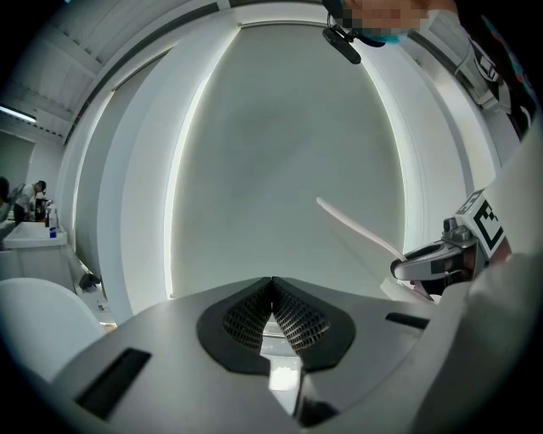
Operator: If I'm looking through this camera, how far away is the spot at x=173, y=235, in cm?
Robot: 36.0 centimeters
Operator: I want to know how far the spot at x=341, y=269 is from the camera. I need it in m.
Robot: 0.327 meters
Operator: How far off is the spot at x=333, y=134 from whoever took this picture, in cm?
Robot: 33.5 centimeters
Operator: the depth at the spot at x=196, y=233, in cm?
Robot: 35.5 centimeters
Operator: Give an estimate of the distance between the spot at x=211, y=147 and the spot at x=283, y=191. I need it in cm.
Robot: 27.0 centimeters
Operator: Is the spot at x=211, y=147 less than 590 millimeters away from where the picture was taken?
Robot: yep
